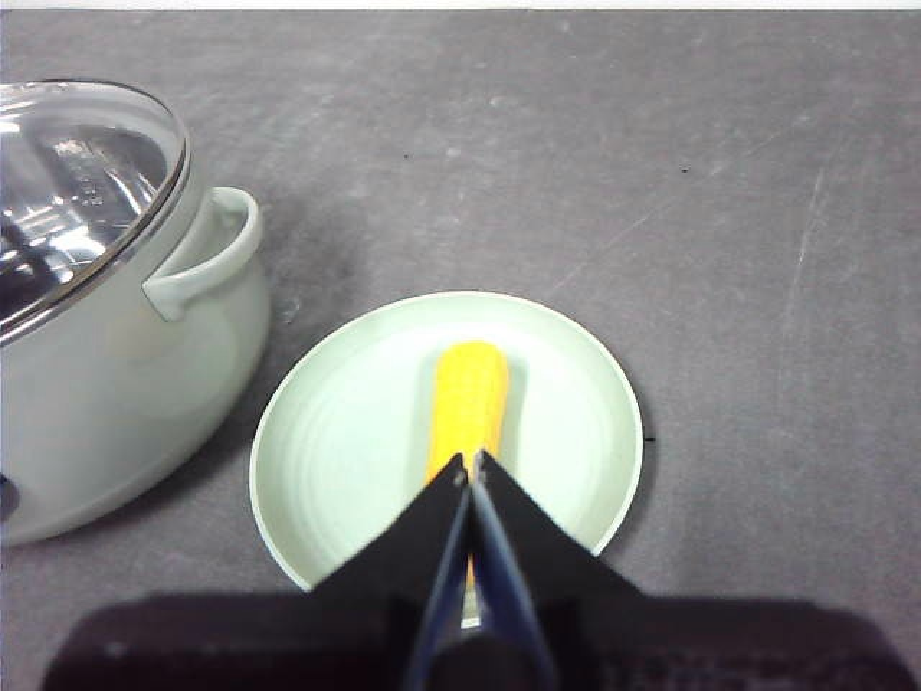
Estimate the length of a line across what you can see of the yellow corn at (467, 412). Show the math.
Actual span ≈ 3.6 cm
Edges: (434, 409), (502, 416)
Span in the image = √((502 − 434)² + (416 − 409)²) = 68 px
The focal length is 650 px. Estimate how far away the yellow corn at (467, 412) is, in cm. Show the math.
Depth = focal length × actual span ÷ span in the image = 650 × 3.6 ÷ 68 = 34.4 cm
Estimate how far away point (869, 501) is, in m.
0.31
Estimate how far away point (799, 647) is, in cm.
5.3
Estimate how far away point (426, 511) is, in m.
0.10
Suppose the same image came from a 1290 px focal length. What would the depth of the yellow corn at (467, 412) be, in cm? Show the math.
Depth = focal length × actual span ÷ span in the image = 1290 × 3.6 ÷ 68 = 68.3 cm
